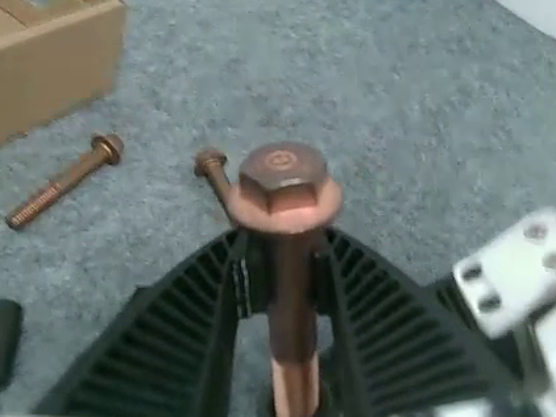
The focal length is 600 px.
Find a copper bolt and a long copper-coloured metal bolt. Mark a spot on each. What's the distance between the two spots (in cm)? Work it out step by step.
Copper bolt: at (107, 147), depth ≈ 29.7 cm
Long copper-coloured metal bolt: at (210, 162), depth ≈ 31.1 cm
Gap across the image ≈ 4.9 cm
Depth gap = 31.1 − 29.7 = 1.4 cm
Straight-line distance = √(gap across the image² + depth gap²) = √(4.9² + 1.4²) = 5.1 cm
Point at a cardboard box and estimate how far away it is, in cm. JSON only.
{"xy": [46, 60], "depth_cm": 29.8}
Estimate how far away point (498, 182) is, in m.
0.401
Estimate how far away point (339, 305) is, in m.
0.098
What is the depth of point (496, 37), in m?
0.539
